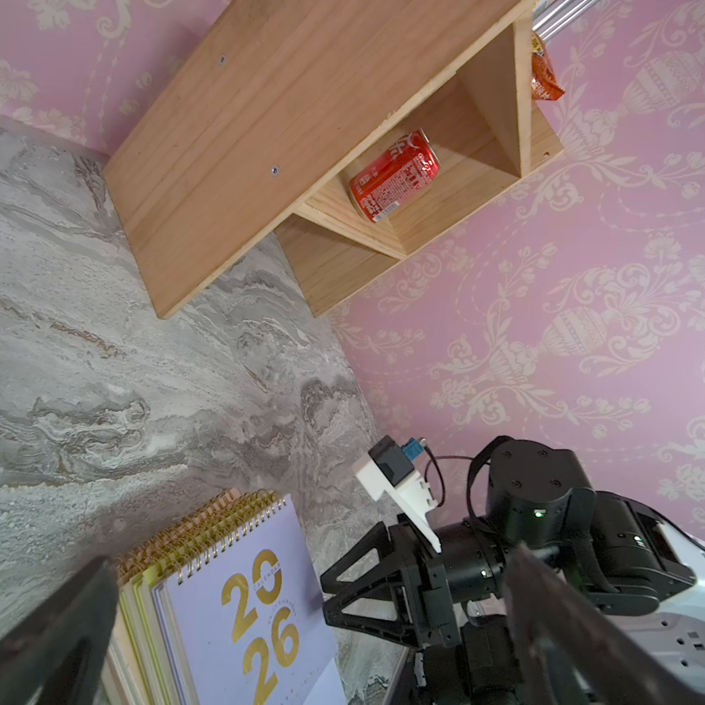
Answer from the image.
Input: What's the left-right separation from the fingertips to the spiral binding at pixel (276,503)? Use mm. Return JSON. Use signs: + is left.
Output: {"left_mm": 33}
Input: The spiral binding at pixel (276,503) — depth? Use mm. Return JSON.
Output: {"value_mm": 353}
